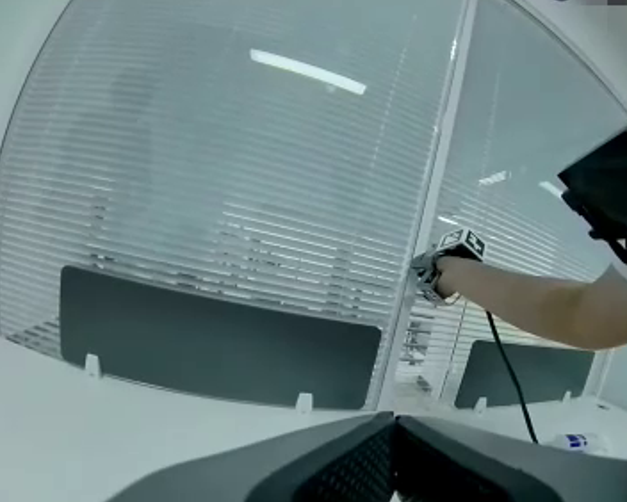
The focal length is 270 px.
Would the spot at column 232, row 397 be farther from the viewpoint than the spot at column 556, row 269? no
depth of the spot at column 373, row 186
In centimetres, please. It's 66.0 centimetres away.
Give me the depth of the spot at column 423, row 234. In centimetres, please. 65.6 centimetres, roughly.
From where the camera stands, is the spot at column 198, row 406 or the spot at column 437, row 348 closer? the spot at column 198, row 406
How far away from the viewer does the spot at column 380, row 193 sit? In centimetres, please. Looks like 66.1 centimetres.
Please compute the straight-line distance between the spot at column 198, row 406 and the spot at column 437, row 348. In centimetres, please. Looks like 62.9 centimetres.
